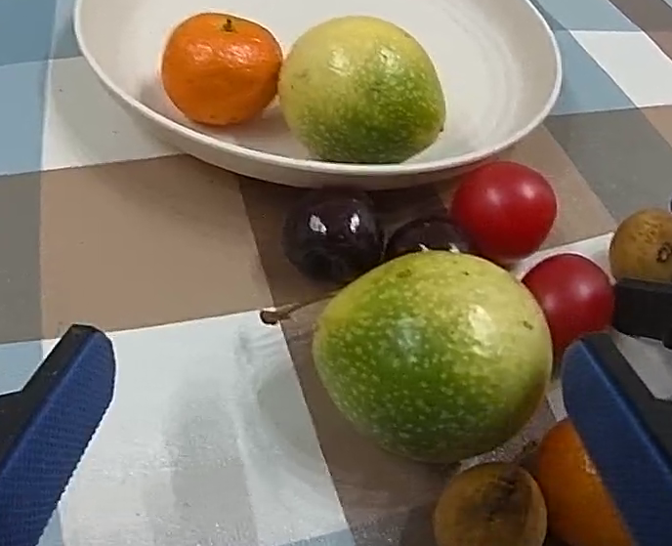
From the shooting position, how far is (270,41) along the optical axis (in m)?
0.202

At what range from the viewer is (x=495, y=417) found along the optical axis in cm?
12.5

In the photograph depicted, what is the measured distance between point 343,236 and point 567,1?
277 millimetres

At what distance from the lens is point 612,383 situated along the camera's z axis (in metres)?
0.091

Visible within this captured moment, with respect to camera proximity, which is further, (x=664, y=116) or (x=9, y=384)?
(x=664, y=116)

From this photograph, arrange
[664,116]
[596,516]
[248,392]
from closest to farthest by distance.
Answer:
[596,516] → [248,392] → [664,116]

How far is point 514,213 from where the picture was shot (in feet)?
0.585

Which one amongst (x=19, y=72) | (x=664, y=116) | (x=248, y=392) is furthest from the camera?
(x=664, y=116)

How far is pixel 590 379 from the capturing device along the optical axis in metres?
0.098

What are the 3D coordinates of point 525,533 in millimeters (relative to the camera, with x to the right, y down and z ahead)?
(43, 62, 125)

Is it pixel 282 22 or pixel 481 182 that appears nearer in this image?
pixel 481 182

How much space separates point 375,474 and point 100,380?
3.13 inches

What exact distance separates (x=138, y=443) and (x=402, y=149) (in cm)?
11.8

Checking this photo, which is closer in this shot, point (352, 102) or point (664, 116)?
point (352, 102)

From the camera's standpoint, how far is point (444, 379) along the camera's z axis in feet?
0.401

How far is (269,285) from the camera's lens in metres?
0.184

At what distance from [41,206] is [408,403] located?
5.46 inches

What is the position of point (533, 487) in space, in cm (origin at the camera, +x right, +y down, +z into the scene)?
(4.6, 5.2, 13.1)

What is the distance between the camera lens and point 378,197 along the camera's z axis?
212 mm

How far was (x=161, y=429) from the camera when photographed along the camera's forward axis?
5.99 inches

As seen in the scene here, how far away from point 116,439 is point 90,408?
5.2 cm

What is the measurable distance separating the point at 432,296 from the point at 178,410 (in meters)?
0.076

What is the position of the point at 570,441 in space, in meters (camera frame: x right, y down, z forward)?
(0.057, 0.043, 0.137)
